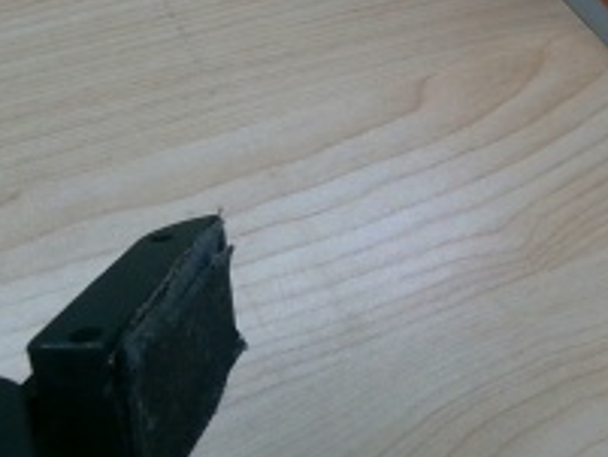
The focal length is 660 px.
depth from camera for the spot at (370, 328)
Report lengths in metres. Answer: 0.178 m.
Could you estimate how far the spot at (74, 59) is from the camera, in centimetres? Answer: 23.6 cm.
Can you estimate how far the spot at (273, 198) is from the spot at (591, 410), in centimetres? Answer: 11.0 cm.
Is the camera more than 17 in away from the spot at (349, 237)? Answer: No.
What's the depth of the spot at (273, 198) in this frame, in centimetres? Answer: 20.3 cm.
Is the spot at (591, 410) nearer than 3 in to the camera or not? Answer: No.
